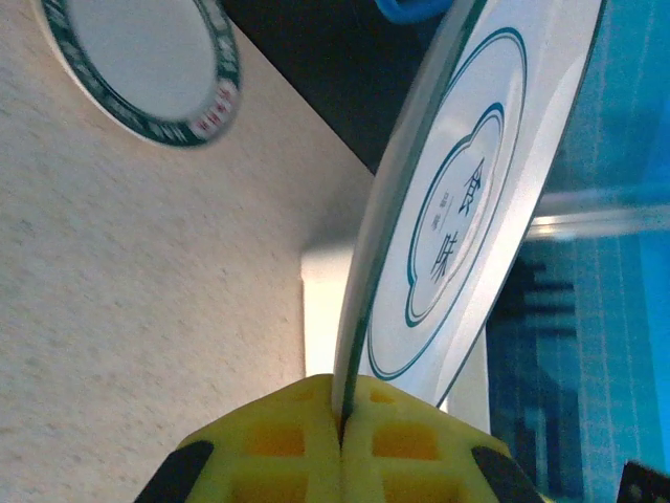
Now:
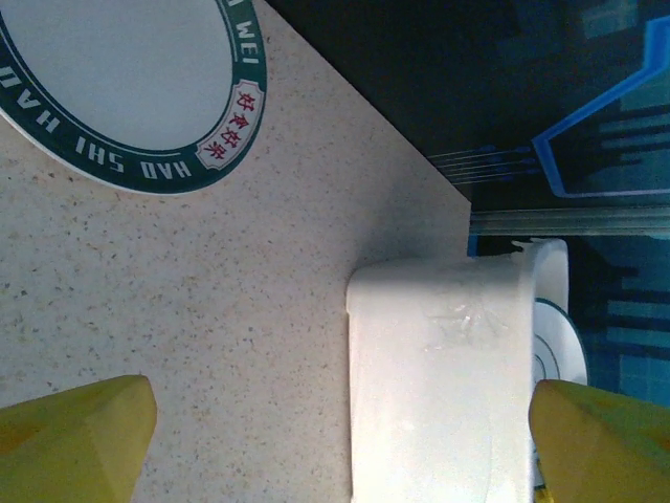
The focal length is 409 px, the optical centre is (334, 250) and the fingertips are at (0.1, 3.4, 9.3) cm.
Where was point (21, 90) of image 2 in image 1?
[81, 63]
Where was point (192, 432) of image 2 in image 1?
[178, 342]
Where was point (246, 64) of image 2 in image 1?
[226, 70]
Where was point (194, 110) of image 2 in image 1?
[188, 96]
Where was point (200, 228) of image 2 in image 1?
[188, 184]
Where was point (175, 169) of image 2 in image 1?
[175, 133]
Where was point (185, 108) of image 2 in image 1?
[183, 94]
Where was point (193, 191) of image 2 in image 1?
[185, 152]
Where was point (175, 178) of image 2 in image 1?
[175, 140]
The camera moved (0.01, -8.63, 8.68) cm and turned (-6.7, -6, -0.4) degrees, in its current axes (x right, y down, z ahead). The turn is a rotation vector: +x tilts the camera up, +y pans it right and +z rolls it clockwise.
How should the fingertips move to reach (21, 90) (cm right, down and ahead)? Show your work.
In image 1: (81, 63)
Lens distortion: small
Without the rotation = (81, 63) rotated by (6.7, 6, 0.4) degrees = (125, 13)
Parallax in x = 125 − 21 = 104 px
Pixels from centre = 125 − 334 = -209 px
Depth = (focal length × move right − pixels from centre × move ahead) / parallax = (409 × 0.01 − (-209) × 8.68) / 104 = (4.09 − (-1814.12)) / 104 = 1818.21 / 104 = 17.5 cm
Right of the camera ≈ -13.6 cm
Down from the camera ≈ -6.9 cm
From the fingertips = (right, down, depth) − fingertips = (-13.6, -6.9, 17.5) − (0.1, 3.4, 9.3) = (-13.7, -10.3, 8.2) cm
Is that point where the fingertips would close? no
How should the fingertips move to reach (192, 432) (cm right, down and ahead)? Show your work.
In image 1: (178, 342)
Lens distortion: small
Without the rotation = (178, 342) rotated by (6.7, 6, 0.4) degrees = (227, 290)
Parallax in y = 290 − 432 = -142 px
Pixels from centre = 290 − 250 = 40 px
Depth = (focal length × move down − pixels from centre × move ahead) / parallax = (409 × (-8.63) − 40 × 8.68) / (-142) = (-3529.67 − 347.2) / (-142) = -3876.87 / (-142) = 27.3 cm
Right of the camera = (x − centre x) × depth / focal length = (192 − 334) × 27.3 / 409 = -9.5 cm
Down from the camera = (y − centre y) × depth / focal length = (432 − 250) × 27.3 / 409 = 12.1 cm
From the fingertips = (right, down, depth) − fingertips = (-9.5, 12.1, 27.3) − (0.1, 3.4, 9.3) = (-9.6, 8.7, 18.0) cm
Is that point where the fingertips would close? no
